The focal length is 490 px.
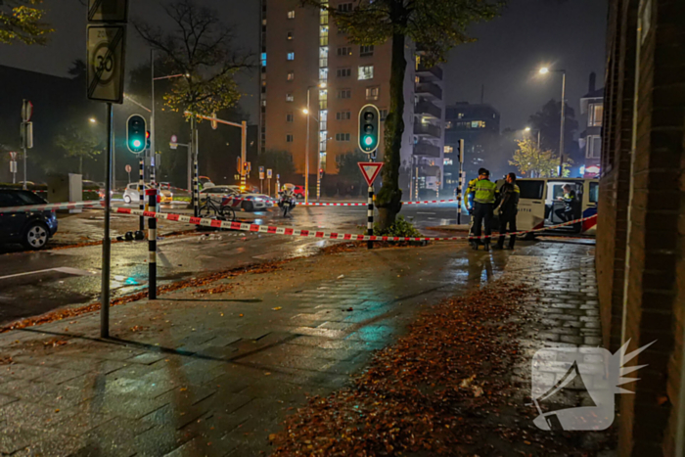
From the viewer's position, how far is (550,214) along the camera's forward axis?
661 inches

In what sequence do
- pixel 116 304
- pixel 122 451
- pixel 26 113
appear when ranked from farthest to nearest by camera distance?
1. pixel 26 113
2. pixel 116 304
3. pixel 122 451

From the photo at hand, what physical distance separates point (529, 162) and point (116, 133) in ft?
181

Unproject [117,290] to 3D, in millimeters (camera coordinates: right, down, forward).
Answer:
(-3755, 1031, 8234)

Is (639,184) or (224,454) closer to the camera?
(639,184)

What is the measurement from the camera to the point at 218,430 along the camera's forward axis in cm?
316

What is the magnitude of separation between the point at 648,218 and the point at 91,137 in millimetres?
64909

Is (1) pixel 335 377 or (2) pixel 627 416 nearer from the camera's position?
(2) pixel 627 416

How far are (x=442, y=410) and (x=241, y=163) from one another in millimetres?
36512

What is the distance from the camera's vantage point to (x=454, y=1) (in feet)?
44.4

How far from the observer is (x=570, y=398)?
3529 mm

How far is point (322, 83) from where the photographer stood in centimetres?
6769

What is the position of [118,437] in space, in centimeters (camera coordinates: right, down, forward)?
(-141, 132, 311)

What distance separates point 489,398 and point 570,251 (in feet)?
29.4

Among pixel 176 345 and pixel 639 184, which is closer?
pixel 639 184

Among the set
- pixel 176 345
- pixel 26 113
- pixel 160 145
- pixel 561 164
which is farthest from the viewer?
pixel 160 145

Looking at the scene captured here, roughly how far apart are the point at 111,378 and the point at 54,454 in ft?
3.86

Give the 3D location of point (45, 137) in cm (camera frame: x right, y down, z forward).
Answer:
(-3722, -1140, 6172)

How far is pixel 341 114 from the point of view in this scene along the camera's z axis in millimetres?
65812

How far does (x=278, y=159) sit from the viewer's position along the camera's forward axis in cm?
6544

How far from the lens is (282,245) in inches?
553

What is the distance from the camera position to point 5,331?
5895 mm

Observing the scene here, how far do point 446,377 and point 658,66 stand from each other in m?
2.63
